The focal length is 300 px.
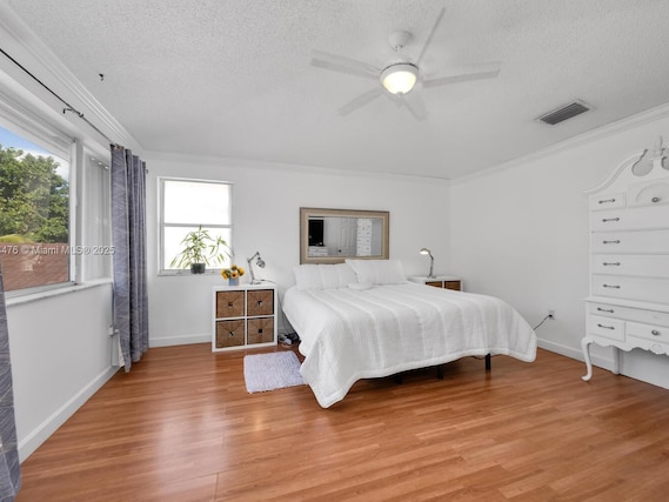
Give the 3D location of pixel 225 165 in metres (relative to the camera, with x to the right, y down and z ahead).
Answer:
(-1.43, -1.13, 4.02)

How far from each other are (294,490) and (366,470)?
385mm

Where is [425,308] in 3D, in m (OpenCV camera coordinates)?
(0.79, 0.50, 2.62)

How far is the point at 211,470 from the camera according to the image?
1.63 m

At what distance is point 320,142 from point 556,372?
3.35m

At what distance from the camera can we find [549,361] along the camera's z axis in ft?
10.2

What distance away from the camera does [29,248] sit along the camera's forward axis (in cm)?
198

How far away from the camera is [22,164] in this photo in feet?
6.36

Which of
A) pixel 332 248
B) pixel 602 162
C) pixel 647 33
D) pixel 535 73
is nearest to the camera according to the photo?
pixel 647 33

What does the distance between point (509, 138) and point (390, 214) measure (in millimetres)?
1979

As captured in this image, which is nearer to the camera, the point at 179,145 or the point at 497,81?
the point at 497,81

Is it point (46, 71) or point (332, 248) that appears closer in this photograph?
point (46, 71)

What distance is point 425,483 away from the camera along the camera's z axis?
1516 mm

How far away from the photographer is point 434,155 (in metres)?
3.86

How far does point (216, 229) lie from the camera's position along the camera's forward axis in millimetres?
4063

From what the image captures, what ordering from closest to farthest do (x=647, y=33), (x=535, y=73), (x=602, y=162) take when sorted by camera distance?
1. (x=647, y=33)
2. (x=535, y=73)
3. (x=602, y=162)

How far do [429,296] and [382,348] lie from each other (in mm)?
956

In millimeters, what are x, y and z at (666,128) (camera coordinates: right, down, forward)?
(2852, -1050, 2526)

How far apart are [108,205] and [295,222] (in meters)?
2.11

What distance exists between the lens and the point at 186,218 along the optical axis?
3.96m

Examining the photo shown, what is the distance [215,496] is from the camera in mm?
1456

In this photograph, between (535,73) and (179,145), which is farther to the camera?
(179,145)

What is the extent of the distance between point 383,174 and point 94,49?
11.9 feet
